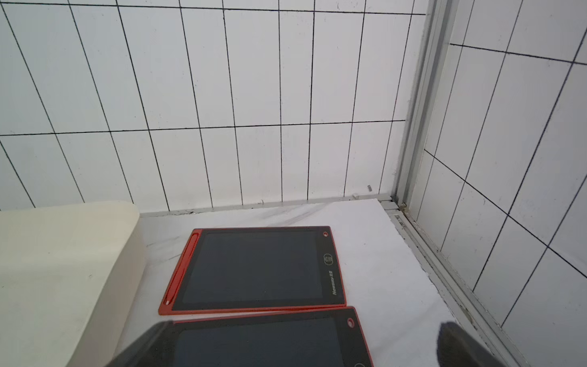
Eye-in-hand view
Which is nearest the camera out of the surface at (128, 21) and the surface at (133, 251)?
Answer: The surface at (133, 251)
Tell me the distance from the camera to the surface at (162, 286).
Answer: 35 centimetres
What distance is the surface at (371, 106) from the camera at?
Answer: 47 centimetres
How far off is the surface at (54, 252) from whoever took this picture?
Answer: 38 centimetres
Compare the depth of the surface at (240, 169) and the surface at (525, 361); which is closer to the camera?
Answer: The surface at (525, 361)
